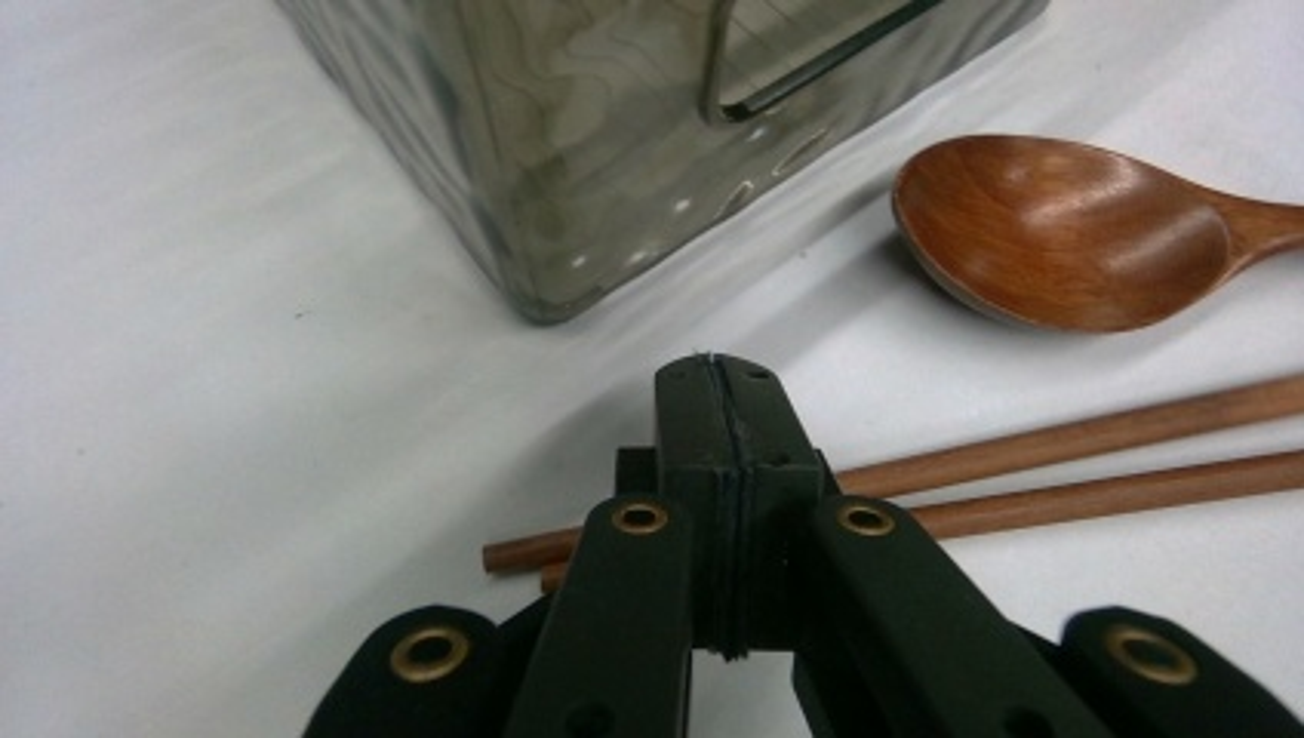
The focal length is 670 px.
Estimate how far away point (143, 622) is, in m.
0.10
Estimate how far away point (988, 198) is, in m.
0.12
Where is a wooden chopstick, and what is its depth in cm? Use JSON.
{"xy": [1265, 401], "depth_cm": 12.2}
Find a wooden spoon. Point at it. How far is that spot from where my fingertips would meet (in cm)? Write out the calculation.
Where the fingertips would meet: at (712, 407), depth ≈ 11.2 cm
Wooden spoon: at (1062, 235), depth ≈ 12.1 cm
Forward = object depth - fingertip depth = 12.1 - 11.2 = 0.9 cm
Right of the fingertips ≈ 6.5 cm
Down from the fingertips ≈ -3.1 cm
Distance = √(forward² + right² + down²) = √(0.9² + 6.5² + (-3.1)²) = 7.3 cm
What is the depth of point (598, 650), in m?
0.05
